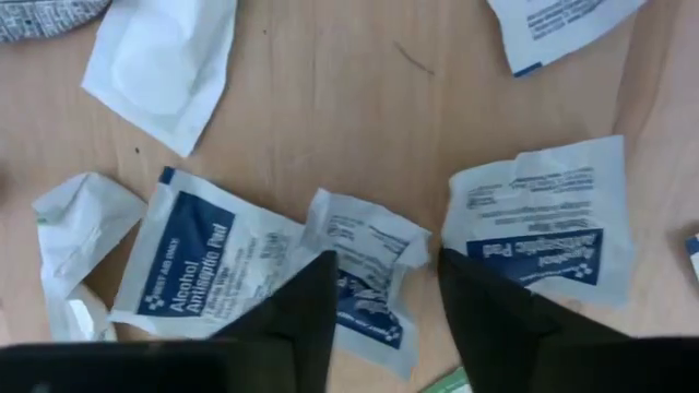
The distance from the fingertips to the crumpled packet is 0.5 in.
